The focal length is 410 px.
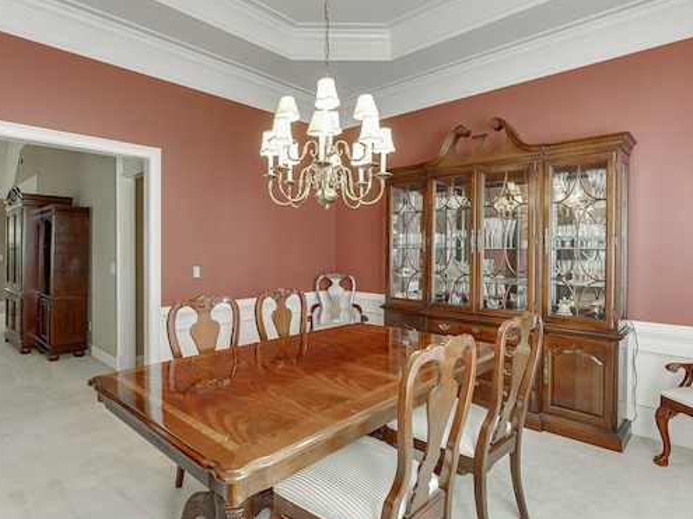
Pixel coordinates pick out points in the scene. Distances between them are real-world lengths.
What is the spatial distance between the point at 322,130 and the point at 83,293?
434 centimetres

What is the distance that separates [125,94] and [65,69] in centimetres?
42

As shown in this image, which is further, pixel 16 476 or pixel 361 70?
pixel 361 70

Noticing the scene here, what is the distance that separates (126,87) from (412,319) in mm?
3062

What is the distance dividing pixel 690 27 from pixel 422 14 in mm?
1761

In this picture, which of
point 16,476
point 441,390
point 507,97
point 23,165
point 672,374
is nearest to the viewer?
point 441,390

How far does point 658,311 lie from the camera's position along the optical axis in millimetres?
3073

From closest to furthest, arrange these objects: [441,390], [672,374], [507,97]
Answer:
1. [441,390]
2. [672,374]
3. [507,97]

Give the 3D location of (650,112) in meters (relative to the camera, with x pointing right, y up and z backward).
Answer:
(2.10, 1.03, -3.04)

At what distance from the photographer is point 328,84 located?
211 cm

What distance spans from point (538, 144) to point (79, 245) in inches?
199

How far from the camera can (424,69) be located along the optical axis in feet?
12.5

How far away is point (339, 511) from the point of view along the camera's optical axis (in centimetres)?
141

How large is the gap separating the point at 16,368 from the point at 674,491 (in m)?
5.83

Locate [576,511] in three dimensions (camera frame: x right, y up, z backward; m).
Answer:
(1.16, -1.28, -2.24)

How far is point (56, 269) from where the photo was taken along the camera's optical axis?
15.3 ft

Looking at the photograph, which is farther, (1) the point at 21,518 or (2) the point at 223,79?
(2) the point at 223,79

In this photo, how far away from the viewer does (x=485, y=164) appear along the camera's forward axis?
3366 millimetres

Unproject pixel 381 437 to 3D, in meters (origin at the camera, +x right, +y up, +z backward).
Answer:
(0.20, -1.05, -2.49)

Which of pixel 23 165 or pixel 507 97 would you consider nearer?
pixel 507 97

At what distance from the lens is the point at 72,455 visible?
258cm

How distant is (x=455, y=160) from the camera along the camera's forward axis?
353 cm

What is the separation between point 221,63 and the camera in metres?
3.55
